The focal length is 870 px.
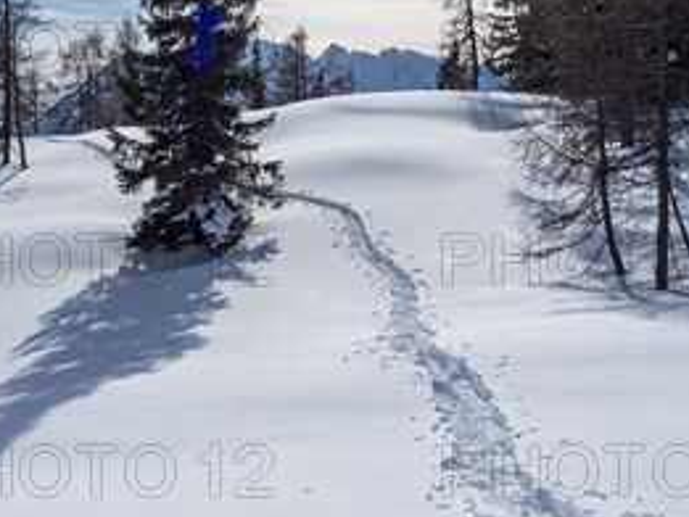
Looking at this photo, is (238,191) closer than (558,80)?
No

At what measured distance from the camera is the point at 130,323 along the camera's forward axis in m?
17.5

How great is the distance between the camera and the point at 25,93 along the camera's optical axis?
3807 cm

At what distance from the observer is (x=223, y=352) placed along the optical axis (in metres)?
15.3

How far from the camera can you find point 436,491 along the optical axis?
28.5 ft

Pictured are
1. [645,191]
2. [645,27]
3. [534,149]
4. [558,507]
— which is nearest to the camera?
[558,507]

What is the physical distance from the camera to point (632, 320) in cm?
1466

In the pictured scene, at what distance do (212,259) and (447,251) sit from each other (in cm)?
573

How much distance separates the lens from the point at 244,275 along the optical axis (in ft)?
67.1

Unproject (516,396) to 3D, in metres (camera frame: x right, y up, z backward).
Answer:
(2.02, -1.68, -11.49)

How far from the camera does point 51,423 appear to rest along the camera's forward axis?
38.4 ft

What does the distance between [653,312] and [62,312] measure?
447 inches

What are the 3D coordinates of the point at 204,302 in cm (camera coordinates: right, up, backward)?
(-304, -95, -1861)

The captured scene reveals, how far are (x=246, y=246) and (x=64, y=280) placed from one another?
4828 millimetres

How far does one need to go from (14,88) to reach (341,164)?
55.1 feet

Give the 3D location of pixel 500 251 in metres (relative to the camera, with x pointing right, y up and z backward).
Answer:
(3.55, 0.20, -21.76)

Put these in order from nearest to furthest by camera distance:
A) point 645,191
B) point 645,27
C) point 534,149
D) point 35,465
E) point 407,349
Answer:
1. point 35,465
2. point 407,349
3. point 645,27
4. point 534,149
5. point 645,191

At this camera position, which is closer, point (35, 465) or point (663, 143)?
point (35, 465)

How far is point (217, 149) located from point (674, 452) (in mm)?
14656

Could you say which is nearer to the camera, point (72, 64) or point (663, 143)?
point (663, 143)

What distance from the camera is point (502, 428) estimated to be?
34.2 ft

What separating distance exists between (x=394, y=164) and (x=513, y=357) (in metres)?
18.0

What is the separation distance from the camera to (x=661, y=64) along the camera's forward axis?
54.3 feet
